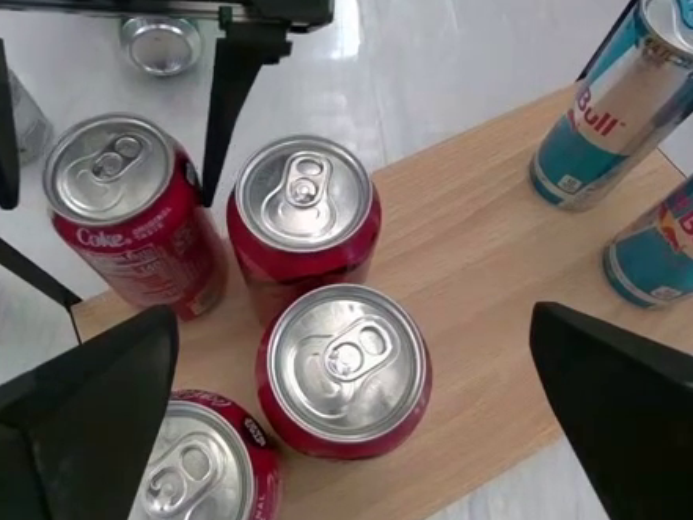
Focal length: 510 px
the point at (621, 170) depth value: 30.5 cm.
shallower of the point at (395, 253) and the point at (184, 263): The point at (184, 263).
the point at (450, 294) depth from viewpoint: 31.9 cm.
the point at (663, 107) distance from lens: 25.6 cm.
